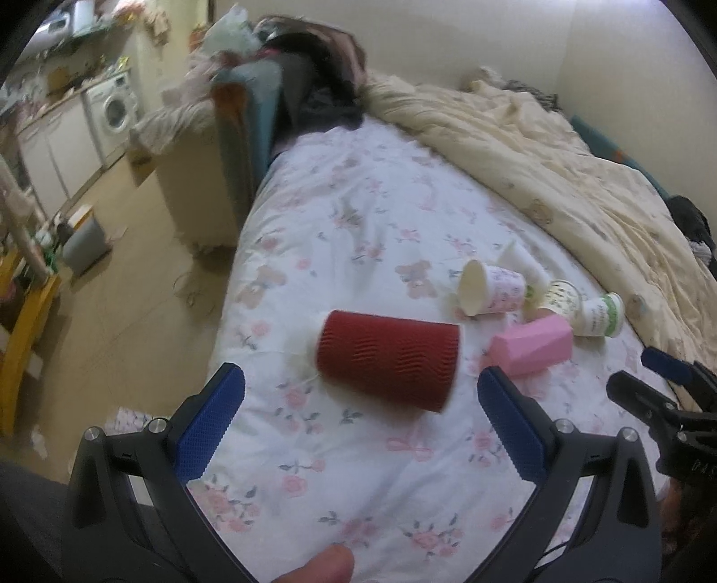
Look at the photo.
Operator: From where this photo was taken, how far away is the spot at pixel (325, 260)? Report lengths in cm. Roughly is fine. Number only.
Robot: 35
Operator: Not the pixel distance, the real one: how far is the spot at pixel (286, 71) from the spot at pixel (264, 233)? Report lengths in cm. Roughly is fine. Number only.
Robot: 40
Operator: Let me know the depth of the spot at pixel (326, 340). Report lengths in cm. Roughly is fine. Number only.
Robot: 23
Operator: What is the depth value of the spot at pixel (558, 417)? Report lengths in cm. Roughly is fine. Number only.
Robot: 25
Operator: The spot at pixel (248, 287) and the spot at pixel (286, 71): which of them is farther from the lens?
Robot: spot at pixel (286, 71)
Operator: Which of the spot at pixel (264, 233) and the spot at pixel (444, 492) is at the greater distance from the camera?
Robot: spot at pixel (264, 233)
